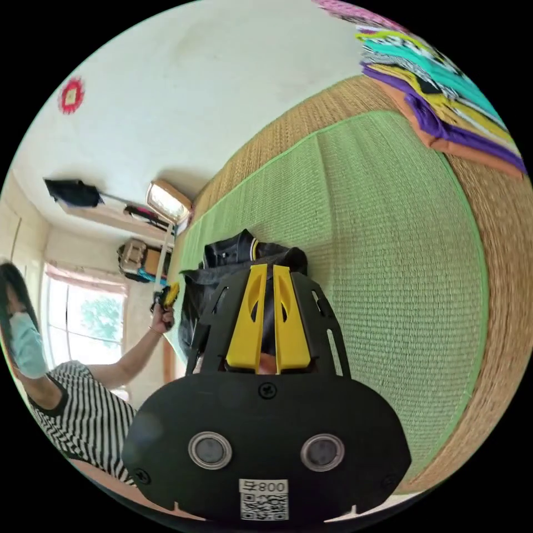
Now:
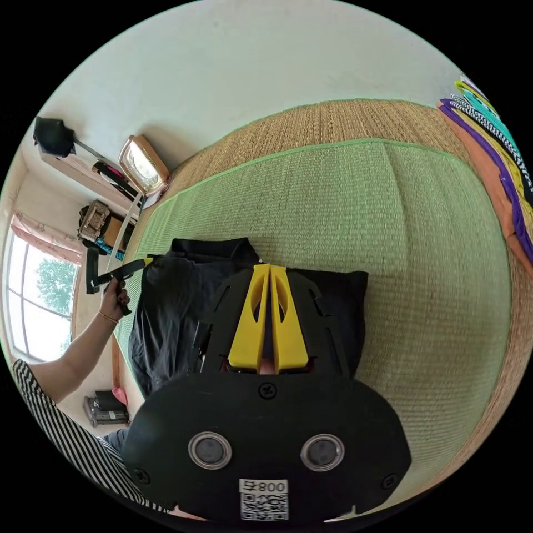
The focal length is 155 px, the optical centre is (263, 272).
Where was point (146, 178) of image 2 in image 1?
[173, 210]
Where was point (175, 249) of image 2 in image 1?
[207, 252]
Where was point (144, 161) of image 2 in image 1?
[168, 198]
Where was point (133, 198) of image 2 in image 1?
[166, 229]
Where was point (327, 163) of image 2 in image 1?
[285, 166]
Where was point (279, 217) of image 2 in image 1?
[262, 212]
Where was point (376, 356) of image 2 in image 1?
[323, 271]
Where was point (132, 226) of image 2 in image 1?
[170, 253]
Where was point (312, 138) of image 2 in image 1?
[276, 150]
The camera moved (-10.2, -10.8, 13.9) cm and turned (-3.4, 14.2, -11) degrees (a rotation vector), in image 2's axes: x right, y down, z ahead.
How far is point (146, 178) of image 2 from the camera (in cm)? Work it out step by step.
Match in image 1: (173, 210)
Lens distortion: too large to triangulate
Depth ≈ 79.3 cm
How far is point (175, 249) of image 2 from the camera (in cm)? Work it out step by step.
Match in image 1: (207, 252)
Lens distortion: too large to triangulate
Depth ≈ 40.3 cm
